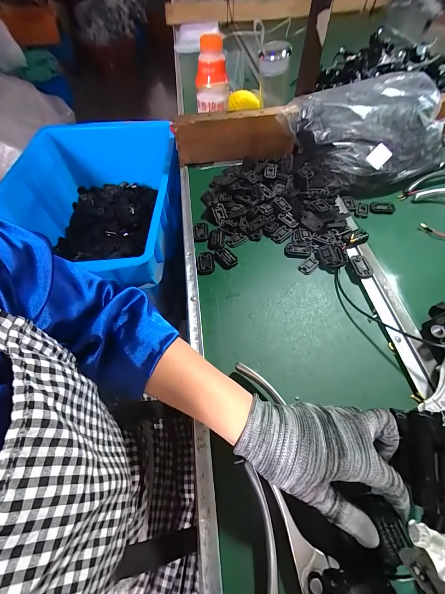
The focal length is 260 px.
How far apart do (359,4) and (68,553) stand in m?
2.058

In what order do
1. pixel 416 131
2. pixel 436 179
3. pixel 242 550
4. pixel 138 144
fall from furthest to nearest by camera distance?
pixel 138 144, pixel 436 179, pixel 416 131, pixel 242 550

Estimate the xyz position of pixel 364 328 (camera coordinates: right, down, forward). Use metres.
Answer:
(0.197, 0.044, 0.359)

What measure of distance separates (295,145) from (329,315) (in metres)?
0.392

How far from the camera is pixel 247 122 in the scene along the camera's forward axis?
1.690ft

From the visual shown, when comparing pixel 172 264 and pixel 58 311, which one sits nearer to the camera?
pixel 58 311

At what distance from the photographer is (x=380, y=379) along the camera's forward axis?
1.058ft

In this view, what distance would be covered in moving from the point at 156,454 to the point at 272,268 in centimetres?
31.3

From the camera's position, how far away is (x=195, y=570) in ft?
1.066

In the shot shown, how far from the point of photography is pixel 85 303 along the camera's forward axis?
0.246 m

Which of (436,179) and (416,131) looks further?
(436,179)

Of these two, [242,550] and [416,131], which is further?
[416,131]

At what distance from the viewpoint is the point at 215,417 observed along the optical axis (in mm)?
235

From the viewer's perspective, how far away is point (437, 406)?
26.9 centimetres

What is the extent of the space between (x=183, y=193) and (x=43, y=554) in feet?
1.730

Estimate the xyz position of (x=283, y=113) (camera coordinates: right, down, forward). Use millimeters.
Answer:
(118, -356, 501)

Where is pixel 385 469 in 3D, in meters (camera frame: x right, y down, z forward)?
(0.133, 0.141, 0.211)

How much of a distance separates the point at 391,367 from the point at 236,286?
233 millimetres

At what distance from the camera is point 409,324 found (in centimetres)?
34.9

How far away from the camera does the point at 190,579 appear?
12.54 inches

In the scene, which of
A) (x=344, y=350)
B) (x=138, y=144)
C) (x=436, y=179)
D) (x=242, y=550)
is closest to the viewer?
(x=242, y=550)

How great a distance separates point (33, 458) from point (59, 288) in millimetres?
134

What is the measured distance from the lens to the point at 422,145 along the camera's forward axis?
1.553 ft
